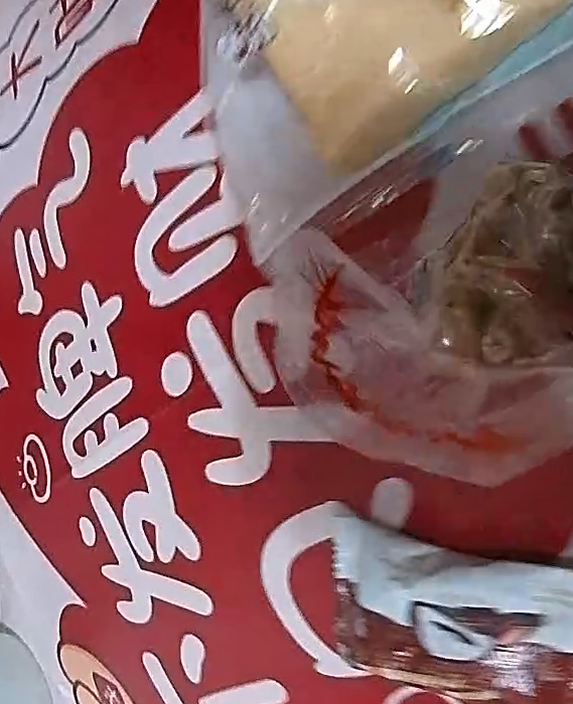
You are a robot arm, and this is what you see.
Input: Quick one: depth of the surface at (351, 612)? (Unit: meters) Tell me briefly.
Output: Roughly 0.171 m.
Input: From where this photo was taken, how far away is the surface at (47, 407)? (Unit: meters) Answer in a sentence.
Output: The surface at (47, 407) sits about 0.282 m away.
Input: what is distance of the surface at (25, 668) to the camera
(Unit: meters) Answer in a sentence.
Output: The surface at (25, 668) sits about 0.323 m away.
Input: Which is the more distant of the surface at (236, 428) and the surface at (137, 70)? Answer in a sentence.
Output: The surface at (137, 70) is further away.
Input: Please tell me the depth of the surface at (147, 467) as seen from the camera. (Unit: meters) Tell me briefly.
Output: Roughly 0.236 m from the viewpoint.
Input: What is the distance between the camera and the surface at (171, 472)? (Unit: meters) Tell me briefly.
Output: Roughly 0.228 m from the viewpoint.
